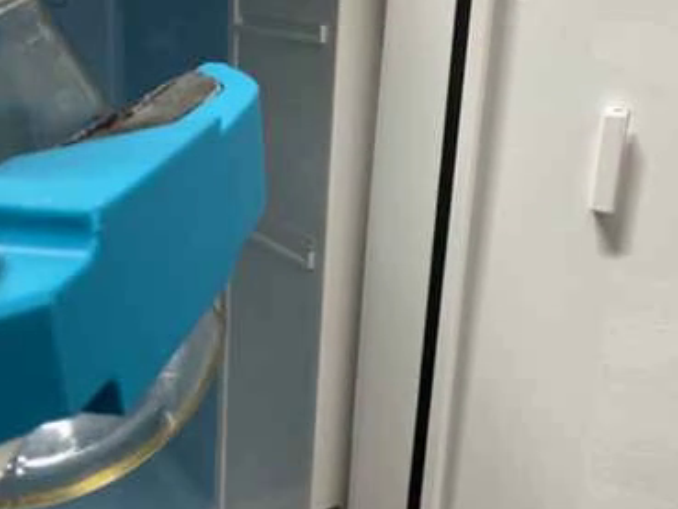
Check whether the distance from the camera to pixel x=607, y=272 exceeds 20cm. Answer yes or no. -> yes
Pixel x=502, y=214 is how far from the camera? -> 28.0cm.
How far is pixel x=272, y=21 located from pixel x=581, y=21? -> 12.5cm or so.
For this image, determine the depth of pixel x=186, y=445. -> Approximately 43.4cm.
